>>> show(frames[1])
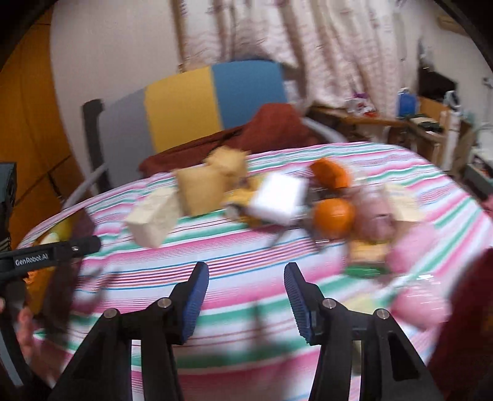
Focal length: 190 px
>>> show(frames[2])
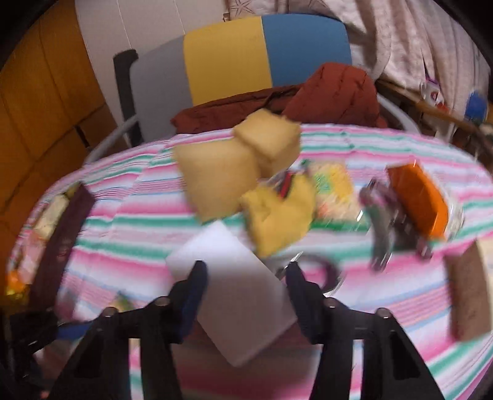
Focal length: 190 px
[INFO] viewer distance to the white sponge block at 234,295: 11 cm
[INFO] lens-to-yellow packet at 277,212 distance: 15 cm
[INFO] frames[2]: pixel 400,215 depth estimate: 15 cm
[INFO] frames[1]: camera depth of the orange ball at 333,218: 21 cm
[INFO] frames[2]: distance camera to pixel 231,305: 11 cm
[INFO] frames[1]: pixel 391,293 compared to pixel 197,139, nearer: Pixel 391,293
